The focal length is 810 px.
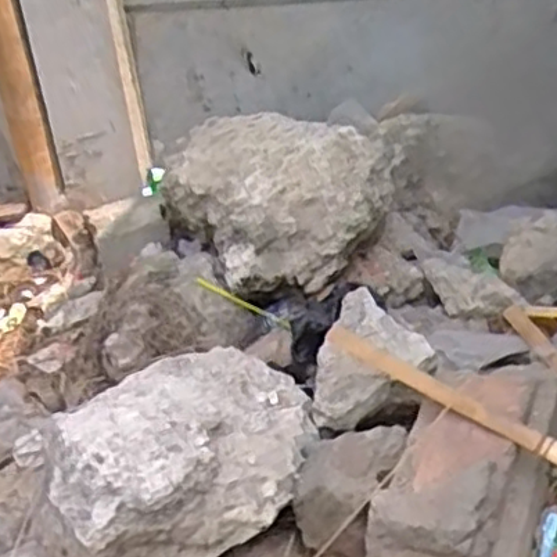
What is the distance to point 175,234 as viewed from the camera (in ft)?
4.598

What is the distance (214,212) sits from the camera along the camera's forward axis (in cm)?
130.6

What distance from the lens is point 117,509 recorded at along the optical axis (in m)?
0.802

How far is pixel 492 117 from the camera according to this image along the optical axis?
1.500 m

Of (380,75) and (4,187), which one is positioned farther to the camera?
(4,187)

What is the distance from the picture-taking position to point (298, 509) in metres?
0.918

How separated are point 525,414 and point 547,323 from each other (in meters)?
0.280

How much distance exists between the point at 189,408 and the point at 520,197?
846mm

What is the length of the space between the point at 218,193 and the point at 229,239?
99 mm

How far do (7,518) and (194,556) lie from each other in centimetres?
26.5

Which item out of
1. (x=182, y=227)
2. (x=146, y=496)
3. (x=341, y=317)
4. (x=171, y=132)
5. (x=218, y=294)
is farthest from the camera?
(x=171, y=132)

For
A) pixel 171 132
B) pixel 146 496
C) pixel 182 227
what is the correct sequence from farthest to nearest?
pixel 171 132, pixel 182 227, pixel 146 496

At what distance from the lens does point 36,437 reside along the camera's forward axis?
113.1 cm

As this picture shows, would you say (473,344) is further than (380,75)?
No

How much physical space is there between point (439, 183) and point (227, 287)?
51.7cm

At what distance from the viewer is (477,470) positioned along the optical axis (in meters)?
0.835

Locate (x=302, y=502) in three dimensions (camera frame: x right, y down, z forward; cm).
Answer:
(2.7, 24.9, 90.5)

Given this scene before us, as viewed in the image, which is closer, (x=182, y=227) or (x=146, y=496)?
(x=146, y=496)

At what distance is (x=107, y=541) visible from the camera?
0.799 metres

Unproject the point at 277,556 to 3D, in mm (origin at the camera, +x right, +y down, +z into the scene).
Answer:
(0, 325, 956)

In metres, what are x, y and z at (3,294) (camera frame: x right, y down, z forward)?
(-0.492, 0.028, 1.476)

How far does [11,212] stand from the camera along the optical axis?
5.477 feet

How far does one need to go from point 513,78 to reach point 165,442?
0.980m
